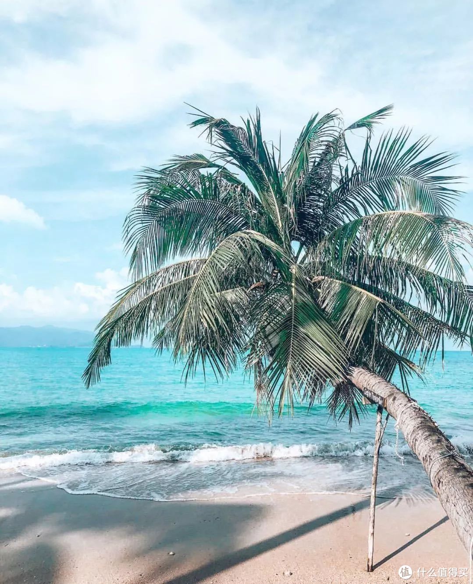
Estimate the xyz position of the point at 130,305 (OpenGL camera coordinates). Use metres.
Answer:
(-1.51, -0.19, -6.22)

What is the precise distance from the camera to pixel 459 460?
9.67 feet

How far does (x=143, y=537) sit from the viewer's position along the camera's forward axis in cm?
720

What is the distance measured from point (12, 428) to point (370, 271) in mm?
18350

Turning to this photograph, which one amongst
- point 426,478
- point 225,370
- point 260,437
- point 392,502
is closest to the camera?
point 225,370

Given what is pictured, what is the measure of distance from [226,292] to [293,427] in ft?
43.2

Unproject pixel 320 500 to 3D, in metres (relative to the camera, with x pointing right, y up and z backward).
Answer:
(1.71, -4.25, -8.92)

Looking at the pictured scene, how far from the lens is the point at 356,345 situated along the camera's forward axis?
505 cm

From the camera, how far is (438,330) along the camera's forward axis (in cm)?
547

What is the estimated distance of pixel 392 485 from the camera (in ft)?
32.7

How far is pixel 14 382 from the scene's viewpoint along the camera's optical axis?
38.0m

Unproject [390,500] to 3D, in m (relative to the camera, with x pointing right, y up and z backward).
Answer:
(3.17, -4.28, -9.00)

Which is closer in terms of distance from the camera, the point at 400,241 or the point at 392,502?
the point at 400,241

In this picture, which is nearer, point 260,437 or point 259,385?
point 259,385

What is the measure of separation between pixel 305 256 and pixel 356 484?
6.45 m

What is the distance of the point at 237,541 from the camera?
7.02 metres

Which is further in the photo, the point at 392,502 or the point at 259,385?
the point at 392,502

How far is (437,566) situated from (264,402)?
3.40 meters

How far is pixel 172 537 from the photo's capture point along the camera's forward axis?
23.6 feet

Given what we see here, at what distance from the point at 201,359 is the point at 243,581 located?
300cm

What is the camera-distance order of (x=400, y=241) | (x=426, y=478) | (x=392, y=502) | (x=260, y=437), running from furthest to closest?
(x=260, y=437), (x=426, y=478), (x=392, y=502), (x=400, y=241)

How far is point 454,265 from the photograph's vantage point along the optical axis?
179 inches

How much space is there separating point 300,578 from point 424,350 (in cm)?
351
